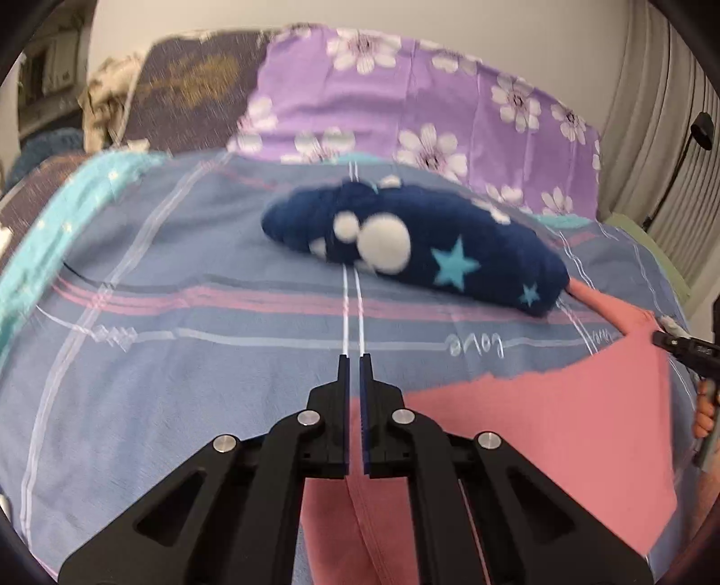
[INFO] the blue striped bed cover at pixel (180, 359) or the spot at (304, 428) in front: spot at (304, 428)
[INFO] the spot at (451, 336) camera depth (cm): 24.2
[INFO] the spot at (450, 384) z distance from camera (cm): 20.2
